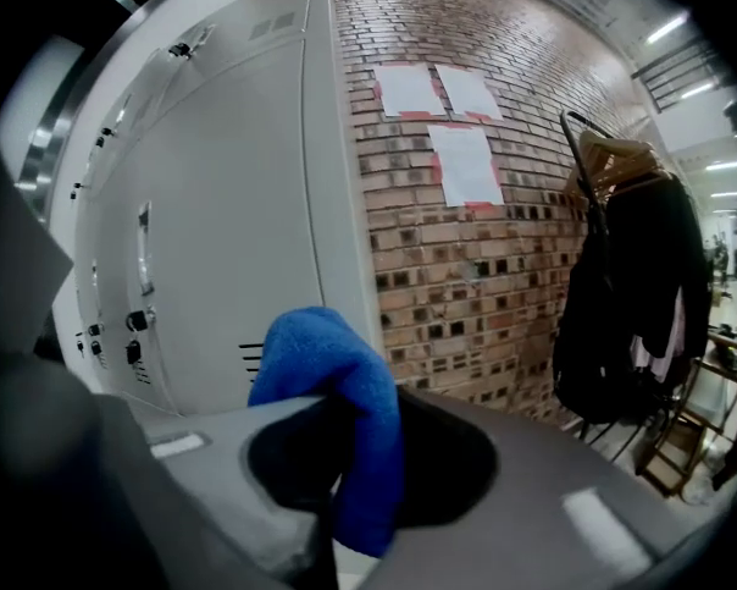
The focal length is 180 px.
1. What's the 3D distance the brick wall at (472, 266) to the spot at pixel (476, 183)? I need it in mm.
278
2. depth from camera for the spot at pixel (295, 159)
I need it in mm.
117
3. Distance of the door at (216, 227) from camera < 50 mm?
no
